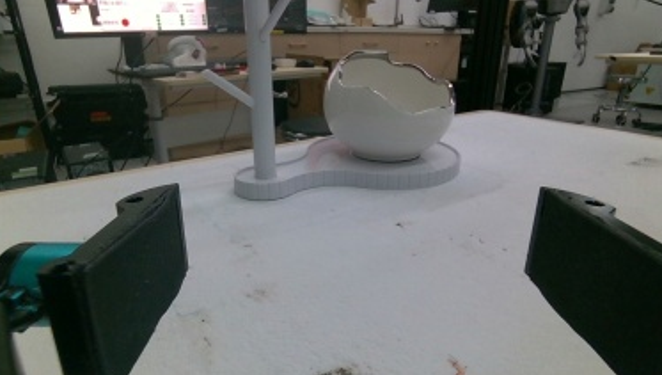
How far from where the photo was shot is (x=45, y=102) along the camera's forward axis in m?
2.380

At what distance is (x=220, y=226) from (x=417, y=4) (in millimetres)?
3409

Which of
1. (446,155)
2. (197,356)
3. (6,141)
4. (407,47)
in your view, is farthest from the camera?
(407,47)

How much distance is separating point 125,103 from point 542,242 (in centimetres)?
246.4

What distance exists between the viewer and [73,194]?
35.1cm

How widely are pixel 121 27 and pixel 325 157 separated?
1489 mm

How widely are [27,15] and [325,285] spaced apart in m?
2.934

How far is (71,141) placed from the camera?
2223mm

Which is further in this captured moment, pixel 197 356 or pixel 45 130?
pixel 45 130

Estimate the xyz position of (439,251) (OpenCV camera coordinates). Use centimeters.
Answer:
(7.4, 4.4, 26.6)

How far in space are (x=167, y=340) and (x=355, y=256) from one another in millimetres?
124

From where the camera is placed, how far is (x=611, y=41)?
12.570 ft

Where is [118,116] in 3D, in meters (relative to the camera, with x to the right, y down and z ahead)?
(-1.244, -0.414, 2.194)

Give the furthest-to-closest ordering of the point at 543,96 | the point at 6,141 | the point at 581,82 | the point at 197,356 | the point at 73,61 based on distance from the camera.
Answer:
the point at 581,82, the point at 543,96, the point at 73,61, the point at 6,141, the point at 197,356

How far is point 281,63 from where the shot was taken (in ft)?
5.710

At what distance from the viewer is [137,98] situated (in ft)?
7.083

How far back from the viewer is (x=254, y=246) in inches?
10.63

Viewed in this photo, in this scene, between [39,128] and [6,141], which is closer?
[6,141]

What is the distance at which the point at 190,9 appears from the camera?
1.647 metres

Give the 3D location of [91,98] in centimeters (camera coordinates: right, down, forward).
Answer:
(-137.7, -50.9, 214.7)

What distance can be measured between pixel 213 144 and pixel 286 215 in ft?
6.136

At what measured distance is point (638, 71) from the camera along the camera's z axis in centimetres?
367.5

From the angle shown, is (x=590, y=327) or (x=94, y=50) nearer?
(x=590, y=327)
